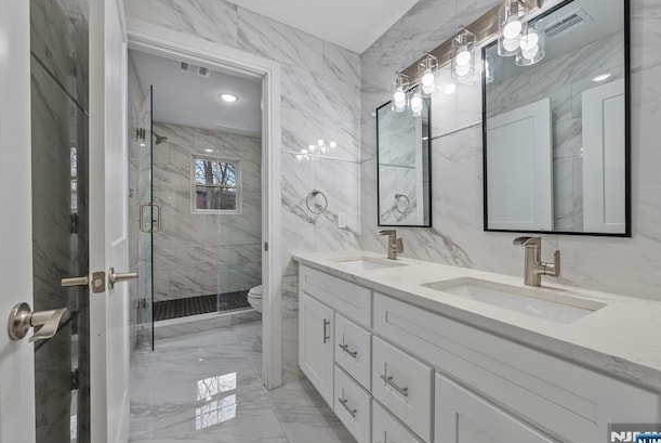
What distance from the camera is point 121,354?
1166 mm

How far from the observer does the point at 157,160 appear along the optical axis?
3.44 metres

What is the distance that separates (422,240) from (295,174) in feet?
3.06

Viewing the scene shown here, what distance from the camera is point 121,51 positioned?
3.94 feet

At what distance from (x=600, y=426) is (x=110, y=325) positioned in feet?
4.30

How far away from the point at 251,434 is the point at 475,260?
1.45 m

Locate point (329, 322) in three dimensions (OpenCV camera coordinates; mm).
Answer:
(-6, 531, 1464)

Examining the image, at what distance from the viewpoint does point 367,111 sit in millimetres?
2126

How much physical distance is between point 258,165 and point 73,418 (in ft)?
9.87

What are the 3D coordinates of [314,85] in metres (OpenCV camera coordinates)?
(-0.12, -0.98, 1.99)

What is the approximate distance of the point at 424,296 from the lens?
888mm

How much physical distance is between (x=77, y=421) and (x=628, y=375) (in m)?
1.68

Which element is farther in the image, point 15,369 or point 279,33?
point 279,33

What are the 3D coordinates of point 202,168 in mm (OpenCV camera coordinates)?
(-1690, -702, 3665)

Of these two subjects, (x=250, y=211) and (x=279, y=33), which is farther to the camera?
(x=250, y=211)

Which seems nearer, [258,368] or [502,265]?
[502,265]

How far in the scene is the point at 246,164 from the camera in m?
3.63

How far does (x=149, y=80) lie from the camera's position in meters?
2.43

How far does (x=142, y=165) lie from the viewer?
90.2 inches

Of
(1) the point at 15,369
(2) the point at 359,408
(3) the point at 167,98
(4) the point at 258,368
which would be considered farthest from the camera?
(3) the point at 167,98

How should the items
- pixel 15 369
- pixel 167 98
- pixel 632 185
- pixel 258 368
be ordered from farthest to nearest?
1. pixel 167 98
2. pixel 258 368
3. pixel 632 185
4. pixel 15 369

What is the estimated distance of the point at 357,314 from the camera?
4.04ft

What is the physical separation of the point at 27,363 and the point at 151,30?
5.40 ft
